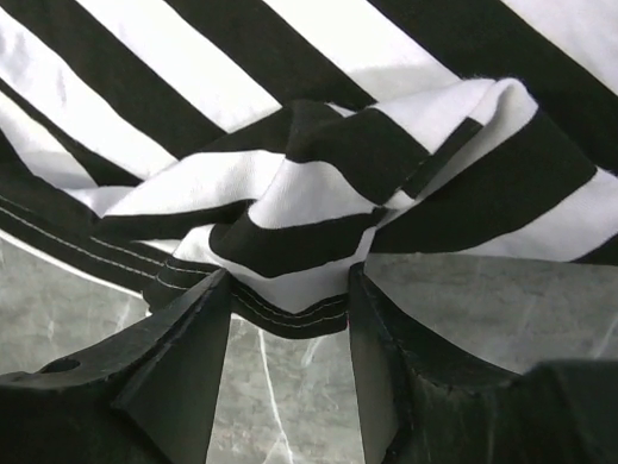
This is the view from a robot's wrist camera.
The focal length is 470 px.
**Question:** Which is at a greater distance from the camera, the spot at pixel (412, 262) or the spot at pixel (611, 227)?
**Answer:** the spot at pixel (412, 262)

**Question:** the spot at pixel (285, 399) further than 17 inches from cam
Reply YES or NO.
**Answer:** NO

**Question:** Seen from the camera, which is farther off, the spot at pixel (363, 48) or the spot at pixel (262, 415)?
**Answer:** the spot at pixel (262, 415)

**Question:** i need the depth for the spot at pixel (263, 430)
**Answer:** 7.8 inches

